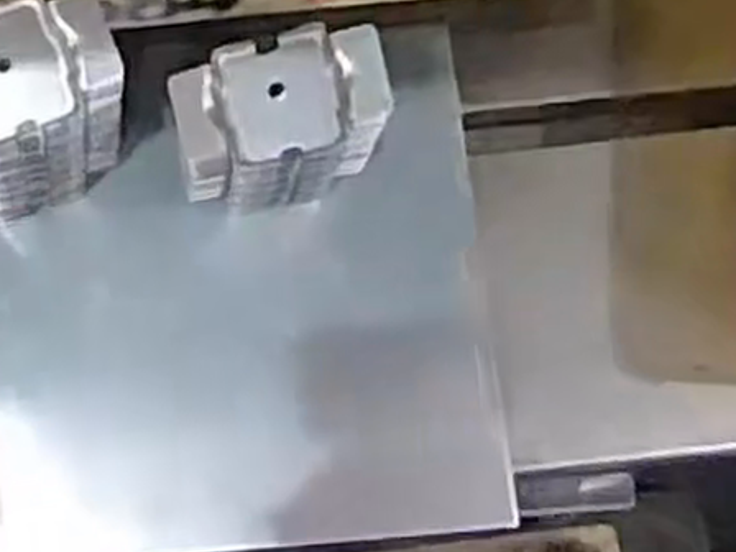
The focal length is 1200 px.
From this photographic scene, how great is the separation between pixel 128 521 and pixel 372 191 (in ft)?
0.700

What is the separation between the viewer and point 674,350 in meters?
0.679

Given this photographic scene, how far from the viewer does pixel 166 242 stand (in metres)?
0.632

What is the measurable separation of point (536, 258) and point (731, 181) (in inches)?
4.12

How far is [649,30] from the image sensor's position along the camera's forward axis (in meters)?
0.697

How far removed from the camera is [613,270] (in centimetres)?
68.2

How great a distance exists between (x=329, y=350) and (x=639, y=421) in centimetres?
17.4

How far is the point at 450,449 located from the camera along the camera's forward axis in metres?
0.637

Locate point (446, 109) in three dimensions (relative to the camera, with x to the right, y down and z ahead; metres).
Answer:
(0.038, -0.084, 0.649)

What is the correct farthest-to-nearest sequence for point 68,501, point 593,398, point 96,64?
point 593,398
point 68,501
point 96,64

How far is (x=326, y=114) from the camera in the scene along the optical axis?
537mm

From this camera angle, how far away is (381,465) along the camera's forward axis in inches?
25.09

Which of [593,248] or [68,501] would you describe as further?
[593,248]

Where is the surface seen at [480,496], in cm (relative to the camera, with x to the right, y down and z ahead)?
(5.8, 11.5, 63.1)

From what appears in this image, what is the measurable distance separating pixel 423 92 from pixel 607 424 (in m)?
0.205

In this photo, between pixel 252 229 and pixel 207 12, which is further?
pixel 252 229

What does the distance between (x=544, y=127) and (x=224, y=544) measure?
297 millimetres

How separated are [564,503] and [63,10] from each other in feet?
1.942

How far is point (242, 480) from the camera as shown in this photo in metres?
0.628

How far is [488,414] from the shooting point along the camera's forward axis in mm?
637

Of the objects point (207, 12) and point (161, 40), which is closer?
point (207, 12)

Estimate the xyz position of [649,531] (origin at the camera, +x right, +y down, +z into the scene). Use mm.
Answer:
(369, 340, 1642)

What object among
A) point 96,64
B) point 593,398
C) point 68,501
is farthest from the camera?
point 593,398
